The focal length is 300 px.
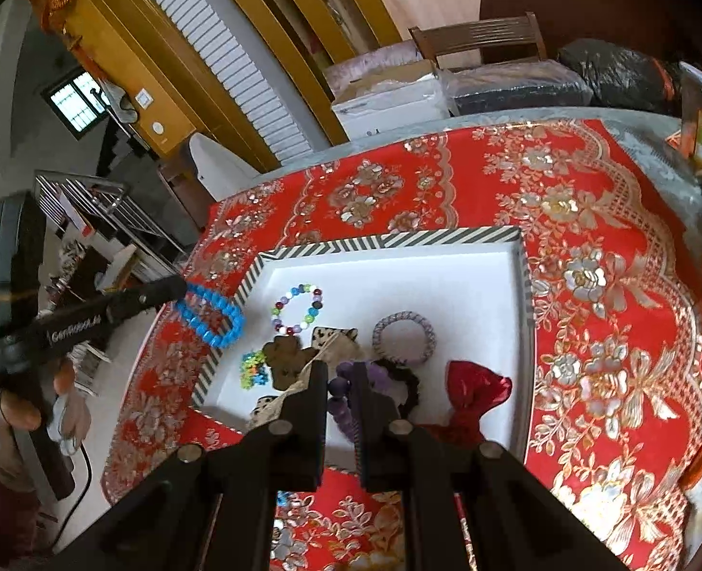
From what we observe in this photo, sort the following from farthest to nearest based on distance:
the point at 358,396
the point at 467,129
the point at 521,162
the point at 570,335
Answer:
the point at 467,129 → the point at 521,162 → the point at 570,335 → the point at 358,396

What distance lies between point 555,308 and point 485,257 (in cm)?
8.9

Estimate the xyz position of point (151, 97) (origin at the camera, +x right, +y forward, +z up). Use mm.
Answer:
(-815, 825, 800)

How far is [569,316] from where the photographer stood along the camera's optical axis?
0.202m

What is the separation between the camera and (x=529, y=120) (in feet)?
1.244

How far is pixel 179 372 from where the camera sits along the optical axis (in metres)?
0.377

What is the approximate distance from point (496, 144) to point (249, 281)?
41.8 cm

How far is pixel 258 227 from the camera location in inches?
20.40

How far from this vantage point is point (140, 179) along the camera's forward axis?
8.317 ft

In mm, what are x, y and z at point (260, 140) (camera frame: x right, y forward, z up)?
(-378, 1109, 626)

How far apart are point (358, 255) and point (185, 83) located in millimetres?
1135

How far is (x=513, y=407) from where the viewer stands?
184 mm

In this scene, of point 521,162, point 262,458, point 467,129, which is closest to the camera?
point 262,458

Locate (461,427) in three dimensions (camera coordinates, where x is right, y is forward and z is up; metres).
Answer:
(0.078, 0.177, -0.097)

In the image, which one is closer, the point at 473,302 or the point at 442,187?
the point at 473,302

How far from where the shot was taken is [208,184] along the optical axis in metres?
1.100

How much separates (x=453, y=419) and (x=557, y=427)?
0.282ft

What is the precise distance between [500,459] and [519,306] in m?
0.198

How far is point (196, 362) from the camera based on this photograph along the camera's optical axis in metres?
0.370

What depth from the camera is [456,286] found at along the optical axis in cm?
26.9

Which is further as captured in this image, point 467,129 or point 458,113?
point 458,113

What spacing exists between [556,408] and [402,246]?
0.707 ft

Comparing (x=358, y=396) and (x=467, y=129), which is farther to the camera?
(x=467, y=129)
